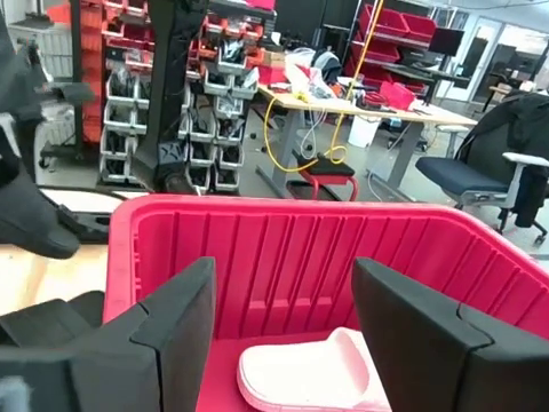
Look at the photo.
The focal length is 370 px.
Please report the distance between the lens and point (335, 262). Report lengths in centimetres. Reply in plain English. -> Along the camera's viewing axis, point (335, 262) is 46.5cm out.
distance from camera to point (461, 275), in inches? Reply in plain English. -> Measured from the camera, point (461, 275) is 18.9in away.
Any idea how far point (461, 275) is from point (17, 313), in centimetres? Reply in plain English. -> Point (17, 313) lies at a distance from point (461, 275) of about 52.2cm.
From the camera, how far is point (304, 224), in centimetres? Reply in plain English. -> The estimated depth of point (304, 224) from the camera is 42.1cm.
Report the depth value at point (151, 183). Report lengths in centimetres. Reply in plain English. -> Point (151, 183) has a depth from the camera of 55.0cm.
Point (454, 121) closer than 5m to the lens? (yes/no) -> yes
